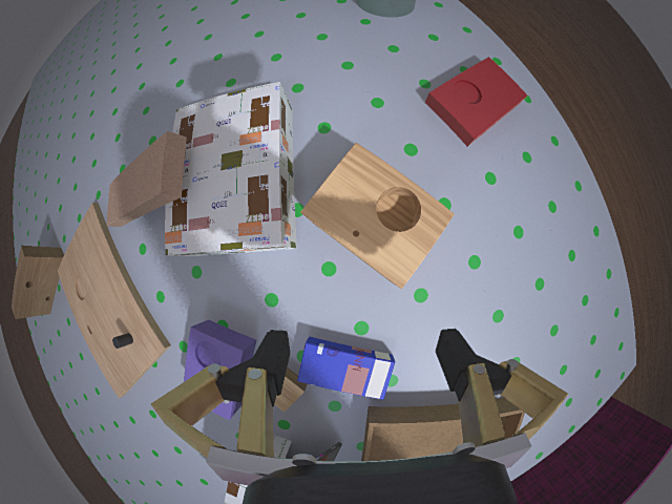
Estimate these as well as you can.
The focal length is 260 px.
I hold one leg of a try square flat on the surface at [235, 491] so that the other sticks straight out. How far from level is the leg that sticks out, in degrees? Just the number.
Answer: 90
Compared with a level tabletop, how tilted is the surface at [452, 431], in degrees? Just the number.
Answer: 0
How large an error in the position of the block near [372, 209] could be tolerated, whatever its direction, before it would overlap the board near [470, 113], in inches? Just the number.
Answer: 3.4
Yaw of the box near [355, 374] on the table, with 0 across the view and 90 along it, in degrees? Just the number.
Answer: 13
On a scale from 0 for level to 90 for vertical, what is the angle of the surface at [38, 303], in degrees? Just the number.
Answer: 90
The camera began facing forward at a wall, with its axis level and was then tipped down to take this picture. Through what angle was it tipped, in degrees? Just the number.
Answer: 85
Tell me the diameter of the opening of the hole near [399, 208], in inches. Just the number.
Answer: 1.2
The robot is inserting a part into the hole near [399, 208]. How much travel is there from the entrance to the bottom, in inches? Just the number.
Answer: 0.9
